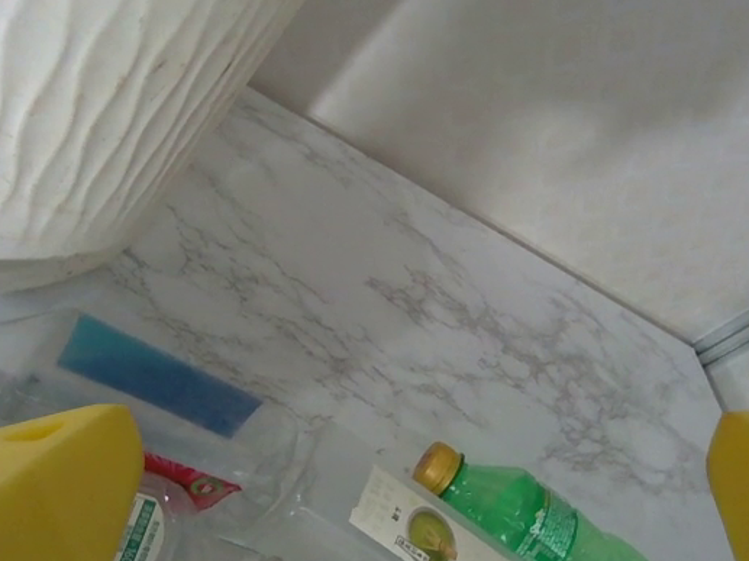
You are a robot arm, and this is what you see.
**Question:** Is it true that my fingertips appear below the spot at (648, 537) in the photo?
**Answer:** no

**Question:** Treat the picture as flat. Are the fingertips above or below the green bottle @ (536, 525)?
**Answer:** above

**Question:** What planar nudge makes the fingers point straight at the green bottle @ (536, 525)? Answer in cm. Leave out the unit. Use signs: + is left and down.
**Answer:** [-6.4, 21.8]

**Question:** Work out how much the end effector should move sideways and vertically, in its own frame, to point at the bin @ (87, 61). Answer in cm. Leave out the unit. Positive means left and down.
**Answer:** [10.9, -4.0]

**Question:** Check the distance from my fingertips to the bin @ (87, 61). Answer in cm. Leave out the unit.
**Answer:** 16.6

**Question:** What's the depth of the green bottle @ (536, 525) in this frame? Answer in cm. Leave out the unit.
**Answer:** 32.3

